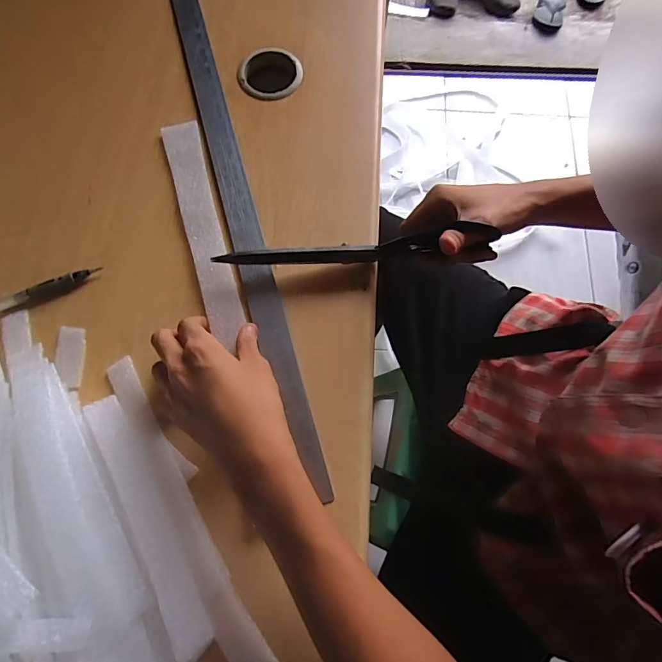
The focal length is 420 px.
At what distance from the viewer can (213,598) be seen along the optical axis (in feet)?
1.015

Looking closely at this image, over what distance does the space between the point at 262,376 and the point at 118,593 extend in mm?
176

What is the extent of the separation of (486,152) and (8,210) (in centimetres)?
122.8

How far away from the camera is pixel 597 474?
0.270 m

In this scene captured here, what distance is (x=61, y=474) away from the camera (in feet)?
0.973

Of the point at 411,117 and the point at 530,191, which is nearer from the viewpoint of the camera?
the point at 530,191

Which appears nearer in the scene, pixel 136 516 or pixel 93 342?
pixel 136 516

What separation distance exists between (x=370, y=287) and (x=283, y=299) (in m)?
0.081

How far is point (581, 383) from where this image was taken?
0.330 metres

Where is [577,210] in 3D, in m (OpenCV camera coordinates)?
(0.215, -0.105, 0.369)

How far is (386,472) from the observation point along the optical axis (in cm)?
57.6

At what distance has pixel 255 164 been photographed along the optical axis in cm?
41.7

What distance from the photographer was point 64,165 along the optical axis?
42.4 cm

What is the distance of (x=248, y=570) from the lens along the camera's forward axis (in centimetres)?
32.4

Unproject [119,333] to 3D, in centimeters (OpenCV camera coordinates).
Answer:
(-18.7, 0.3, 37.3)

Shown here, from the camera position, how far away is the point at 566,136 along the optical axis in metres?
1.325

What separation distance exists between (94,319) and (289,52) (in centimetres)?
34.4

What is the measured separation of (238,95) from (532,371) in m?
0.408

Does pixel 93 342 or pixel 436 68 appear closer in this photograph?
pixel 93 342

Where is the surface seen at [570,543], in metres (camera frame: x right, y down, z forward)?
(0.186, 0.165, 0.328)

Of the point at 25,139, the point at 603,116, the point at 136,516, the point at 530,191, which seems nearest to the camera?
the point at 136,516

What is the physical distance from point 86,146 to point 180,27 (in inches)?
6.65

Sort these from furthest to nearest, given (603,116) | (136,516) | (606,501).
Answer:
(603,116) > (136,516) > (606,501)
